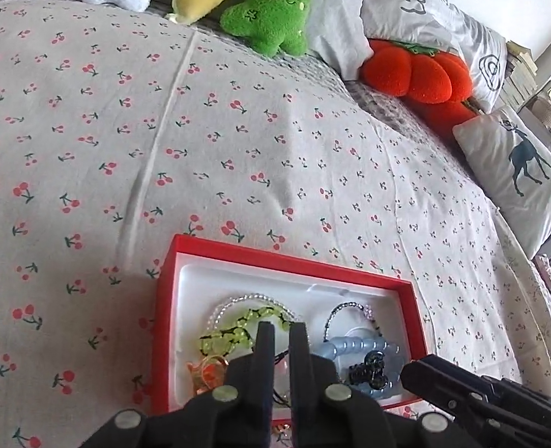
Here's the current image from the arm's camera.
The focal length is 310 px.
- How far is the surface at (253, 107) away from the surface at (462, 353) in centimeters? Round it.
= 36
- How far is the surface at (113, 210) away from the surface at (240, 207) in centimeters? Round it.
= 10
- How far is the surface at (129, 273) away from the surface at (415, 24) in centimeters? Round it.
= 89
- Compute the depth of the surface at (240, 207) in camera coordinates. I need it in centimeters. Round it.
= 24
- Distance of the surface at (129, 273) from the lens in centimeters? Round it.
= 18
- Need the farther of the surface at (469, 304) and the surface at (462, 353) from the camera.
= surface at (469, 304)
